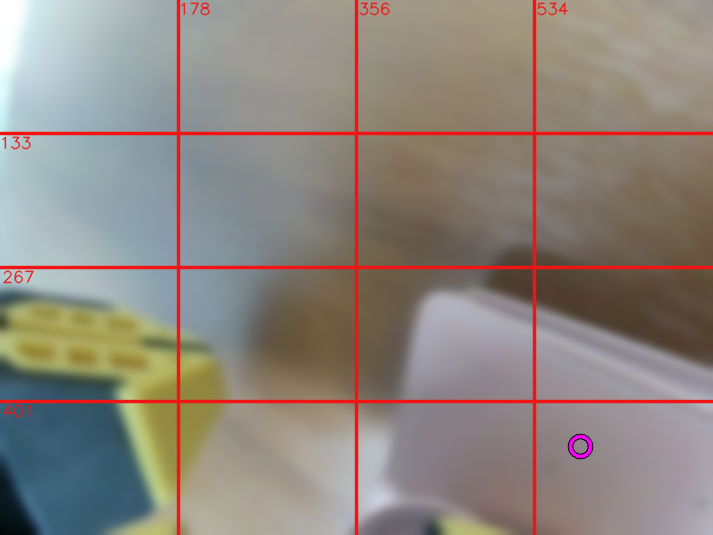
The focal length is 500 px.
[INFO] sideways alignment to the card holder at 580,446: 4 centimetres right
